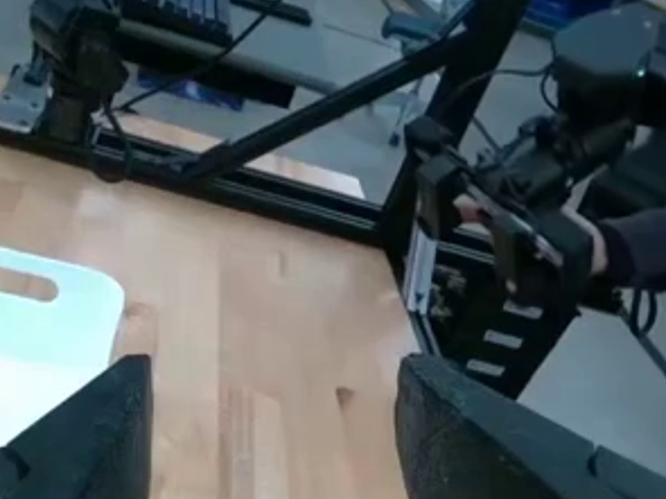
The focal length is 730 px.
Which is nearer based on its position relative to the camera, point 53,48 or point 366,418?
point 366,418

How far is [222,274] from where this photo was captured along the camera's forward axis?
0.65m

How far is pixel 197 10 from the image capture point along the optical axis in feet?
3.43

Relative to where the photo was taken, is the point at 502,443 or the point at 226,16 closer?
the point at 502,443

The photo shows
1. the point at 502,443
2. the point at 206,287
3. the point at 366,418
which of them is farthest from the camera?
the point at 206,287

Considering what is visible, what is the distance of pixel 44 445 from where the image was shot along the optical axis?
7.1 centimetres

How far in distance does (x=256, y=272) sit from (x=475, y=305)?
30.0cm

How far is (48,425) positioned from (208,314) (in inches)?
20.57

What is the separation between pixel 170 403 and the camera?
0.49m

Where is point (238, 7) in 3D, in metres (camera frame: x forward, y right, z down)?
(1.275, -0.169, -0.424)

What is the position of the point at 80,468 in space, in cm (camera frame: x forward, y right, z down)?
(6.7, -2.4, 2.1)

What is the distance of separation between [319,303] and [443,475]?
584 millimetres

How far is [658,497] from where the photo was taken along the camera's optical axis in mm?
70

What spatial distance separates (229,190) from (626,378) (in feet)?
8.26

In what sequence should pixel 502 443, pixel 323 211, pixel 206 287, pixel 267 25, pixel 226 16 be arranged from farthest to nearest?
pixel 267 25, pixel 226 16, pixel 323 211, pixel 206 287, pixel 502 443

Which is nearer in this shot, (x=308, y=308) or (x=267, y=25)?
(x=308, y=308)

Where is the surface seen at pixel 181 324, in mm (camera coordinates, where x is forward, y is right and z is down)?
(566, -120, 59)

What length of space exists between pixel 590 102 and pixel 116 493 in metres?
0.56

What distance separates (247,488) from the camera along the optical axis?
1.479ft

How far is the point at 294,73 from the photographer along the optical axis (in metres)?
1.06

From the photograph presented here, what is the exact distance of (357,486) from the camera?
49.4 centimetres

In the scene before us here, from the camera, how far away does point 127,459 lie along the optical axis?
3.21 inches

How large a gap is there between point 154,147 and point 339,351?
318mm
